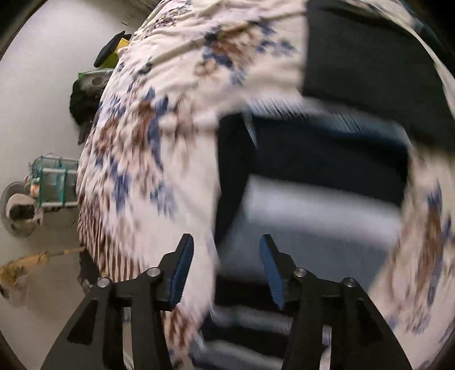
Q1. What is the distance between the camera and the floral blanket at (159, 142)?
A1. 30.6 centimetres

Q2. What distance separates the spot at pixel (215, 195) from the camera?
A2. 25.0 centimetres

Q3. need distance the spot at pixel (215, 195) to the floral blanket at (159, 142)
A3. 16.1 centimetres

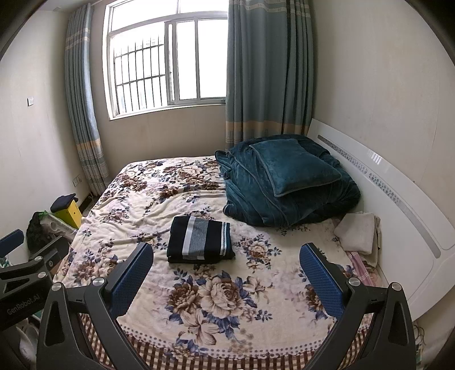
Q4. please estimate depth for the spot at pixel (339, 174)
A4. 79.6 centimetres

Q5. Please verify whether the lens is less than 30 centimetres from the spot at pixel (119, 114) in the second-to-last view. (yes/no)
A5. no

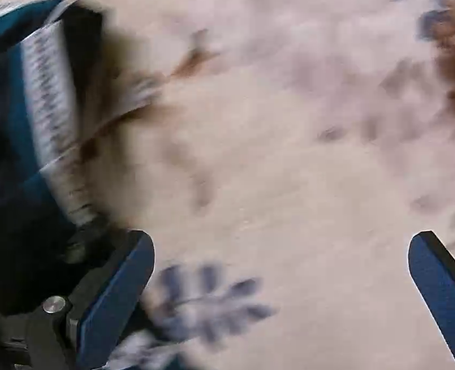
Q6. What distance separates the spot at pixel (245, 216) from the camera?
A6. 18.5 centimetres

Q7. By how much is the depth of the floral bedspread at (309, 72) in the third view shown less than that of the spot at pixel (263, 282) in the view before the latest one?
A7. 44.6 centimetres

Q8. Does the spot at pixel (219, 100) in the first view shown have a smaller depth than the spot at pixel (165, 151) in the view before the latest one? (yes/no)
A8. yes

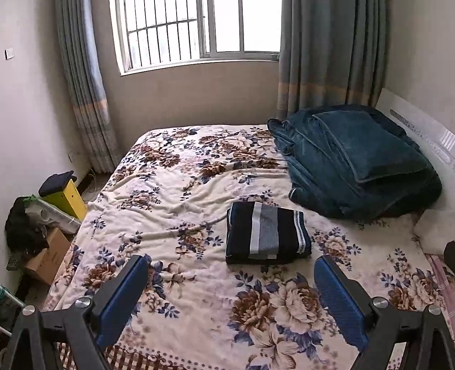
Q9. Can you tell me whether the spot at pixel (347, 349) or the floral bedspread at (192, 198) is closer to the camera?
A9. the spot at pixel (347, 349)

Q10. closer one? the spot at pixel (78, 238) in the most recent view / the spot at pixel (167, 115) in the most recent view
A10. the spot at pixel (78, 238) in the most recent view

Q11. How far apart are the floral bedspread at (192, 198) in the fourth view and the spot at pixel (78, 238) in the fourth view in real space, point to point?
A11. 56.8 centimetres

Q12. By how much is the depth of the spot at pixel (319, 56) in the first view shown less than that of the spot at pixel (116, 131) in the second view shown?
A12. 135.9 centimetres

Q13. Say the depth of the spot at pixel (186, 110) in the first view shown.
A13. 28.3 centimetres

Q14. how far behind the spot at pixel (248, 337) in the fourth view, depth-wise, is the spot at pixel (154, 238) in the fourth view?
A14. 31.1 centimetres

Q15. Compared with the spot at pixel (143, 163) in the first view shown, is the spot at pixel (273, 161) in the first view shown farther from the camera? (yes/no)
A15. no

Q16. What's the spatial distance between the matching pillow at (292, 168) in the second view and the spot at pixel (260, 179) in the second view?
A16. 19.1 centimetres

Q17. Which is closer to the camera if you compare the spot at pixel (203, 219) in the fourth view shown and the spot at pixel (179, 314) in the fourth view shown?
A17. the spot at pixel (179, 314) in the fourth view shown

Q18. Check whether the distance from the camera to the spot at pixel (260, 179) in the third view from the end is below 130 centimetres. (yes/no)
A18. yes

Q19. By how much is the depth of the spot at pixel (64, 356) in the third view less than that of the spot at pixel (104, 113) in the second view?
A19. 133.8 centimetres

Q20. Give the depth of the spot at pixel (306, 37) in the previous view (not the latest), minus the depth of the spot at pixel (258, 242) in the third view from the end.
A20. -62.1 centimetres

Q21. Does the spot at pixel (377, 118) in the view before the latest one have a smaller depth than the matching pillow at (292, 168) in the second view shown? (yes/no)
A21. yes

